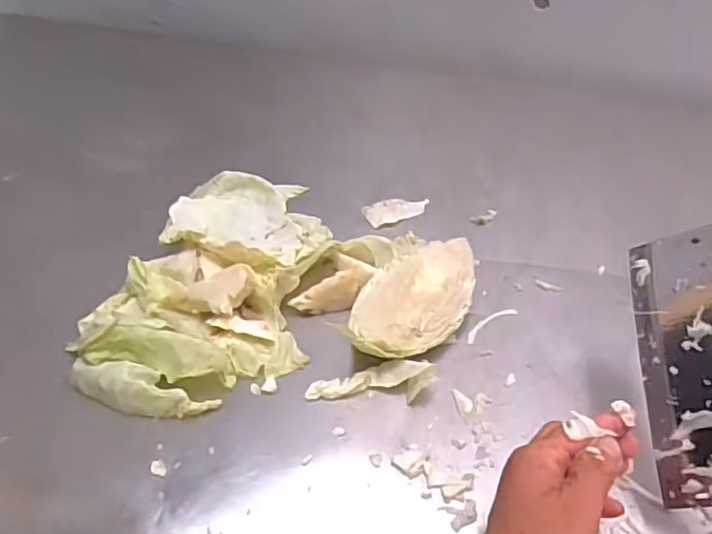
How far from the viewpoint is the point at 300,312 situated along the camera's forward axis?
0.521 meters

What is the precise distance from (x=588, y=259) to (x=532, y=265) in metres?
0.056

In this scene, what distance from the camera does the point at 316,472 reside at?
400mm

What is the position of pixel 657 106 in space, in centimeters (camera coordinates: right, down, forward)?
(43.4, -23.2, 84.5)

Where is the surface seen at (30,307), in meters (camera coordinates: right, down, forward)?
(-0.270, 0.034, 0.526)

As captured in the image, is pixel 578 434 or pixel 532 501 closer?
pixel 532 501

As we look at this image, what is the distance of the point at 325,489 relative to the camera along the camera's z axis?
39.3cm

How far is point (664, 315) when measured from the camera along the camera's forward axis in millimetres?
399

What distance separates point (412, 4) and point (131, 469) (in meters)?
1.083

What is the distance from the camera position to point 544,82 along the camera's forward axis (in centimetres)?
93.5

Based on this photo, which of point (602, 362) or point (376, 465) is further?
point (602, 362)

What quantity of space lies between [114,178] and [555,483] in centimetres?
59.2

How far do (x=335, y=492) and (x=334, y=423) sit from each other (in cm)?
5.2

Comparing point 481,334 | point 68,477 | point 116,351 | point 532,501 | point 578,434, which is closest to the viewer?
point 532,501

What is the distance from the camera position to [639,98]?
86.6cm

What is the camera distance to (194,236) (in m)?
0.535

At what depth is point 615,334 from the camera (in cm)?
50.3

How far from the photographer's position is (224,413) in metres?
0.440

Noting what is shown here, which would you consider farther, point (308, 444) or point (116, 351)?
point (116, 351)

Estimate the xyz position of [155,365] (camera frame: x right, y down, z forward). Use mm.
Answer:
(-143, 71, 446)

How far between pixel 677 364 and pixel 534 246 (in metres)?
0.237

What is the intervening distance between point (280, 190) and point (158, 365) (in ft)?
0.891

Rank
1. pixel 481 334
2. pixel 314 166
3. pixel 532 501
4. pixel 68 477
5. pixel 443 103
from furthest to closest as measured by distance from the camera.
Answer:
pixel 443 103
pixel 314 166
pixel 481 334
pixel 68 477
pixel 532 501
